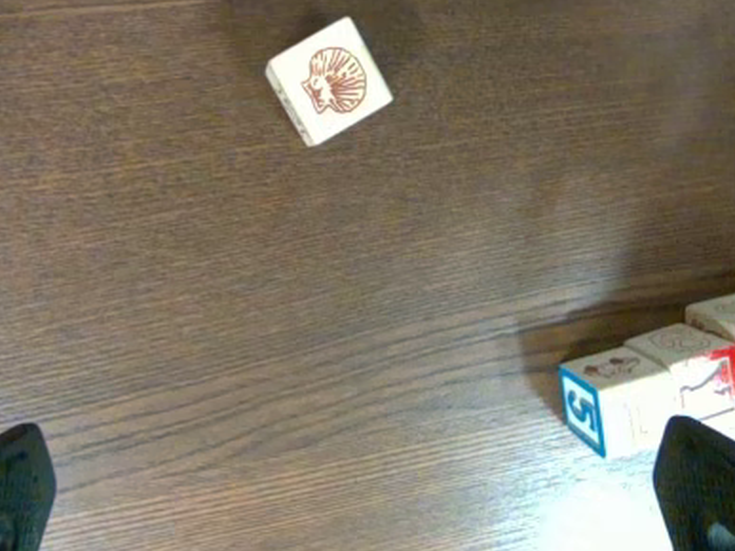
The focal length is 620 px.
how wide would u say the pale-lettered block at <616, 386> is
In inches, please. 1.6
Range to the pale-lettered block at <616, 386> (inches)? 8.9
